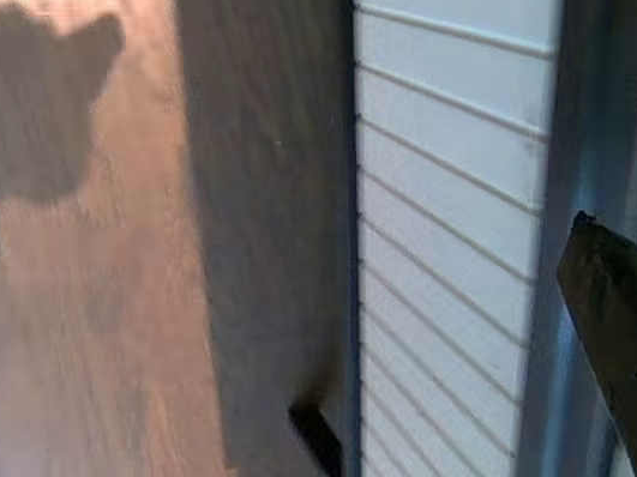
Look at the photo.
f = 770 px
### Which object lies further away from the lens, the long dark handle bar @ (575, 143) or the point at (71, 285)?
the point at (71, 285)

### Compare the depth of the point at (209, 97) and the cabinet drawer @ (455, 205). Which is farther?
the point at (209, 97)

### If I'm looking through this camera, how far away is the wooden floor @ (84, 421)?
452 mm

### What's the spatial distance between the cabinet drawer @ (455, 205) and the wooden floor @ (84, 421)?
295 mm

### How far away does the point at (551, 163) sit from the point where this was shot?
192 mm

### Can you measure the long dark handle bar @ (575, 143) to the point at (209, 97)?
268 mm

### Which has more distance from the camera: the point at (422, 179) or the point at (242, 86)?
the point at (242, 86)

